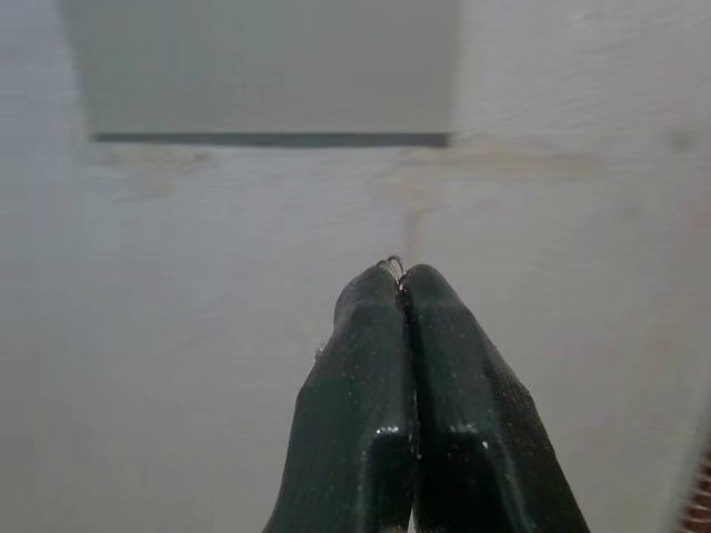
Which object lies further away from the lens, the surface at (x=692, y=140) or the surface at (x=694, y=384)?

the surface at (x=694, y=384)

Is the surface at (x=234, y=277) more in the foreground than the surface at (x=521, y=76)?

no

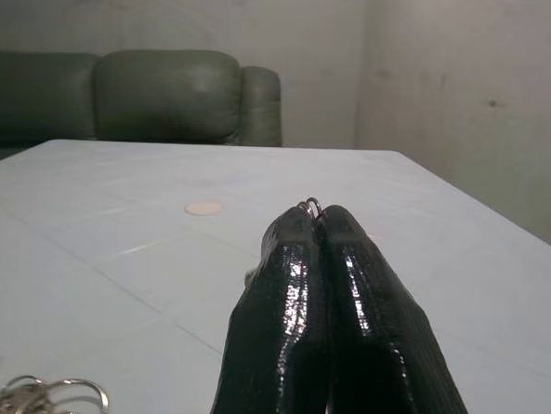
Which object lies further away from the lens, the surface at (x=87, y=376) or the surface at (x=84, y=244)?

the surface at (x=84, y=244)

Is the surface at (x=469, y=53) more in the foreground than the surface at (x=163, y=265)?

no

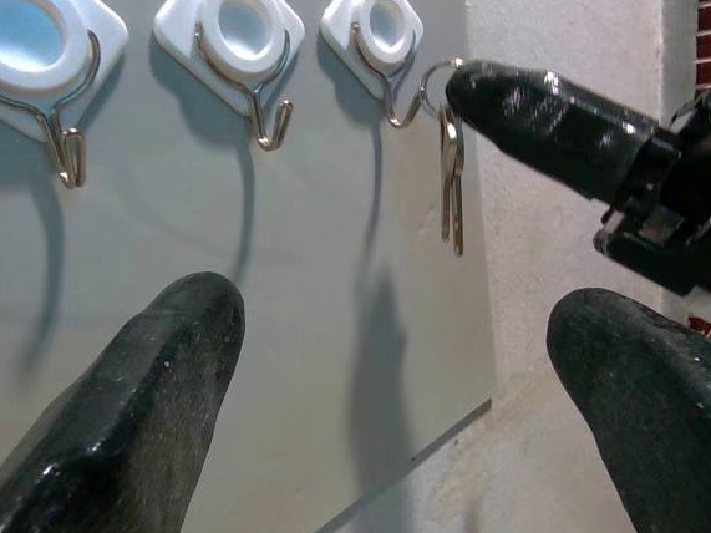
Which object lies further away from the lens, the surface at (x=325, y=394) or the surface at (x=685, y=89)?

the surface at (x=685, y=89)

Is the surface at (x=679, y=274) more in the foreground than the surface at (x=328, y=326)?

yes

